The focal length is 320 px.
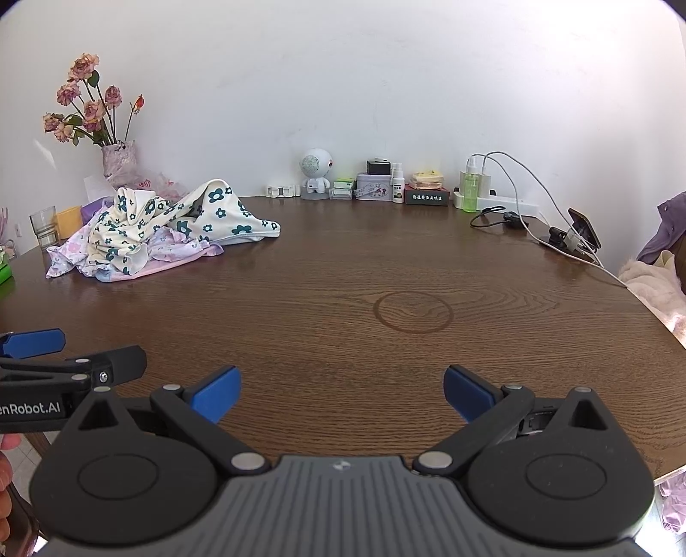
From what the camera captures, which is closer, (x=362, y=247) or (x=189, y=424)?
(x=189, y=424)

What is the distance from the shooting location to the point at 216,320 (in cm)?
29.4

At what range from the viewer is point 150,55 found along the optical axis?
2.290ft

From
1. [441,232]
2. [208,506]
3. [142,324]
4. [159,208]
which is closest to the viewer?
[208,506]

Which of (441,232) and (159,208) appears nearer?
(159,208)

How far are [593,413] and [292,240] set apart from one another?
0.48m

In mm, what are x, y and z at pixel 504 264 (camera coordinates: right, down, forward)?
(224, -36, 407)

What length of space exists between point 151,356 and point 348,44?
2.739 feet

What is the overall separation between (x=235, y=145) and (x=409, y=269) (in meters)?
0.71

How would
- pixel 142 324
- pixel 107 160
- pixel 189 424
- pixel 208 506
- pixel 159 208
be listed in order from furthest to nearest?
pixel 107 160 > pixel 159 208 > pixel 142 324 > pixel 189 424 > pixel 208 506

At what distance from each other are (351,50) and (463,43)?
0.30m

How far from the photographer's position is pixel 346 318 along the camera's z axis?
0.29 metres

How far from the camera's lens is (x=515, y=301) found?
316 millimetres

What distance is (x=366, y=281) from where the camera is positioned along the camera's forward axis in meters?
0.36

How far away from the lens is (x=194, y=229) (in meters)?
0.43

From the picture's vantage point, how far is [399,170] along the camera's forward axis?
28.19 inches

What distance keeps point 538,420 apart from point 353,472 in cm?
5.7

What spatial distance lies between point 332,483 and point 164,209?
1.754ft

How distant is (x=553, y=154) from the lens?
69.1 centimetres

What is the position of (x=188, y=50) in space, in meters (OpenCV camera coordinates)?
(-0.482, -0.739, 0.691)

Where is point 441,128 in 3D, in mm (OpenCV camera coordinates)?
(252, -418, 728)

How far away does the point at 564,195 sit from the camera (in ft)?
2.41

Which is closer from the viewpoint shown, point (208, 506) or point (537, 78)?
point (208, 506)
